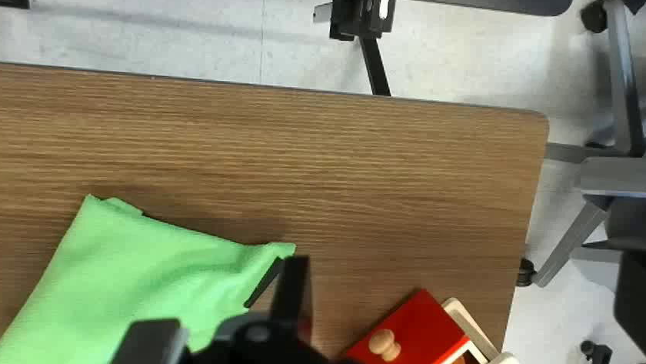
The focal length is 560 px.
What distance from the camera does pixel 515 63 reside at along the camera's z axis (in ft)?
3.889

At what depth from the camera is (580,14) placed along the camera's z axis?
1.183 meters

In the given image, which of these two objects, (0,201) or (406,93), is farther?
(406,93)

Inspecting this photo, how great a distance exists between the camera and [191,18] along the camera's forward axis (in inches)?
41.55

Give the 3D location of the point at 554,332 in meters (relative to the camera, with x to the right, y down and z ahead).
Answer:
(0.555, 0.361, 1.299)

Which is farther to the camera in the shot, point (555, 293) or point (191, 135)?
point (555, 293)

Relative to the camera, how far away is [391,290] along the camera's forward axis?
0.504 meters

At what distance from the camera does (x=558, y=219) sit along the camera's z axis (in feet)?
4.156

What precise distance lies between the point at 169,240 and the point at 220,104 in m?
0.112

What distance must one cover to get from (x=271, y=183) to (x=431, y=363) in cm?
18.8

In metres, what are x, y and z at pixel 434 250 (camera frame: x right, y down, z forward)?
(0.101, 0.062, 0.500)

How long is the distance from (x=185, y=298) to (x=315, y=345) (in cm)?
12.6

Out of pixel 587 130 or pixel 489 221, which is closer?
pixel 489 221

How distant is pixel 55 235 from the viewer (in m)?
0.438

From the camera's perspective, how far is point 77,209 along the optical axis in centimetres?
43.7

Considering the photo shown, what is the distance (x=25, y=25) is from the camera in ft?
3.337

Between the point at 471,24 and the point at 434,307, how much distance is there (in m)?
0.833

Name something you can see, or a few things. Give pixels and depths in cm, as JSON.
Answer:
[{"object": "cloth", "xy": [118, 297], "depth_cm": 45.6}]
